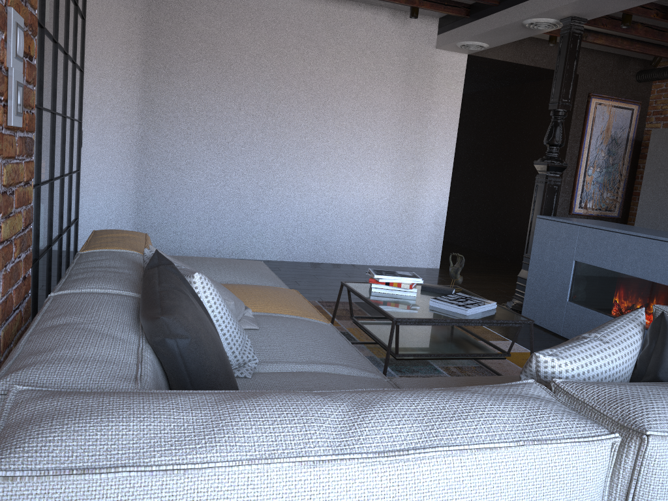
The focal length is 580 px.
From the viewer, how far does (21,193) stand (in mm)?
1507

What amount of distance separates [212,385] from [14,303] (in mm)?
583

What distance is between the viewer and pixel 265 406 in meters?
0.94

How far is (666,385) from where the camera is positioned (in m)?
1.28

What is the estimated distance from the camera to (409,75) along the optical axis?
245 inches

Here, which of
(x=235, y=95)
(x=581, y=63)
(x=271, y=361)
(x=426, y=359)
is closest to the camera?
(x=271, y=361)

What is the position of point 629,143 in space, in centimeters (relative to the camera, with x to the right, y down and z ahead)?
(367, -137, 719)

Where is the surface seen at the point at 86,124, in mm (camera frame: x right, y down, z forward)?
(-2298, -1207, 5371)

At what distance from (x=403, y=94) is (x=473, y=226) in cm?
327

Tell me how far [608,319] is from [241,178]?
3.66 m

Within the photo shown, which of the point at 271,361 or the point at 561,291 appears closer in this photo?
the point at 271,361

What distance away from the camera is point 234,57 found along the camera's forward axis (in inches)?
223

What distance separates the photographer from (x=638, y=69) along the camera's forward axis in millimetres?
7103

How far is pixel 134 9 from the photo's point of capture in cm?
532

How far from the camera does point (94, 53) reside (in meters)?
5.29

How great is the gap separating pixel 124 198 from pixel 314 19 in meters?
2.59

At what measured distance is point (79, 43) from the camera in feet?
13.6

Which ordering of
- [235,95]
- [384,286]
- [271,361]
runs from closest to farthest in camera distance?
[271,361] → [384,286] → [235,95]

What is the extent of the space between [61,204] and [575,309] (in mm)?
3529

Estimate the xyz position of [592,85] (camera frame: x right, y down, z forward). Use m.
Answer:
(3.10, -2.02, 6.94)

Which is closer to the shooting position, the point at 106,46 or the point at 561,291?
the point at 561,291

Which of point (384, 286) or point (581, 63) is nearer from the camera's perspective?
point (384, 286)

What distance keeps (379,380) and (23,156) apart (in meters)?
1.25
